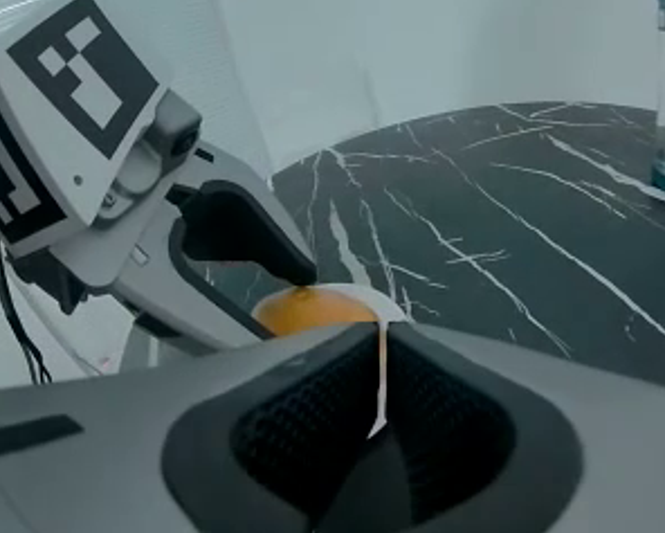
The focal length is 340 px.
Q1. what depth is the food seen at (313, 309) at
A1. It's about 21.6 cm away.

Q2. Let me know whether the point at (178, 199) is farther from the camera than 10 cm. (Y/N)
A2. Y.

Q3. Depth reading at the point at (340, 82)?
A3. Approximately 106.5 cm.

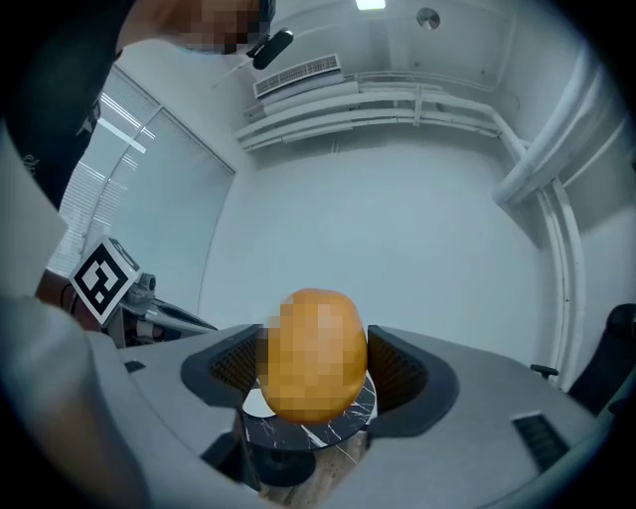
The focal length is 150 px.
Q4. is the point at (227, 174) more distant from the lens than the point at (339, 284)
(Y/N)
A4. Y.

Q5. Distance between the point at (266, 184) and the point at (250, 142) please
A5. Approximately 59.8 cm.

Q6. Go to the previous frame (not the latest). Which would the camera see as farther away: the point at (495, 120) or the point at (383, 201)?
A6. It's the point at (495, 120).

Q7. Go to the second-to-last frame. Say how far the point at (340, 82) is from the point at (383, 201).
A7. Looks like 83.7 cm.

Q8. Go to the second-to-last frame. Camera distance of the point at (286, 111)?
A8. Somewhere near 130.9 cm.

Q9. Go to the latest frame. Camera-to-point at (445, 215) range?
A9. About 99.2 cm from the camera.

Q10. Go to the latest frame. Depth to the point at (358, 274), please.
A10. Looks like 112.4 cm.

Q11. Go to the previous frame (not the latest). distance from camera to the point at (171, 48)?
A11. Approximately 111.1 cm.

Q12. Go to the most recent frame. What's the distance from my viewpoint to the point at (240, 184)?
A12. I'd say 172.3 cm.

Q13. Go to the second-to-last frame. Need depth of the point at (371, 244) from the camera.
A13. It's about 37.2 cm away.

